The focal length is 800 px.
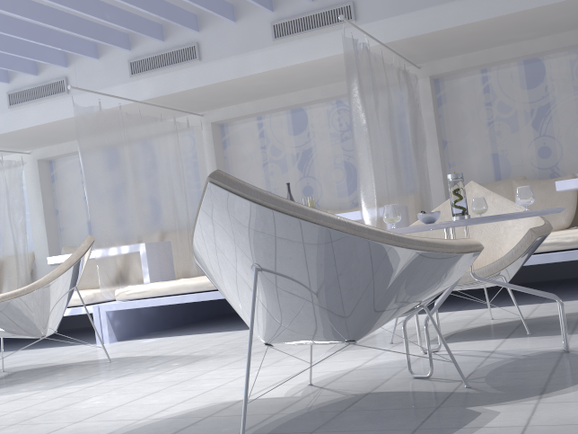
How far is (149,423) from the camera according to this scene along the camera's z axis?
2.60 meters

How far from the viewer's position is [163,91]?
6940 mm

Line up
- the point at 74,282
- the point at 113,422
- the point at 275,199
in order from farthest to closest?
the point at 74,282 → the point at 113,422 → the point at 275,199

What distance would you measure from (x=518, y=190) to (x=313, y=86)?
15.5 ft

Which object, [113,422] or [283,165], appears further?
[283,165]

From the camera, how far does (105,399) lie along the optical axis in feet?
10.6

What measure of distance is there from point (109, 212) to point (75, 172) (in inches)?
106

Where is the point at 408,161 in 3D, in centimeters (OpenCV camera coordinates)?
(93, -43, 620)

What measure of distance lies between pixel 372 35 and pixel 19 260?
15.1ft

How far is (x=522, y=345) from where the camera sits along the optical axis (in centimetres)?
325

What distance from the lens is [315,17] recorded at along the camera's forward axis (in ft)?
20.9

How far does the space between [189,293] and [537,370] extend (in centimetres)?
364

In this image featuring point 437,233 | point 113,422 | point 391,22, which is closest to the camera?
point 113,422

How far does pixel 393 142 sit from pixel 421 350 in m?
2.72

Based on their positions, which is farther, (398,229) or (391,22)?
(391,22)

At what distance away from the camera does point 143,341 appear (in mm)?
5824

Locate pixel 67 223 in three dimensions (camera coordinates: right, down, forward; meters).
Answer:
(-2.47, 0.07, 8.85)

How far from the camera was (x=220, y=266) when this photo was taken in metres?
2.46

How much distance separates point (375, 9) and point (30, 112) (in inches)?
136

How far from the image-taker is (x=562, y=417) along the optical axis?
198 centimetres

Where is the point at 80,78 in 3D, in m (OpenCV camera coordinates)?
(-1.90, -1.26, 7.29)

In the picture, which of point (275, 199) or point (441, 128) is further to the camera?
point (441, 128)

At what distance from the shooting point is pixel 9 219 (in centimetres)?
831
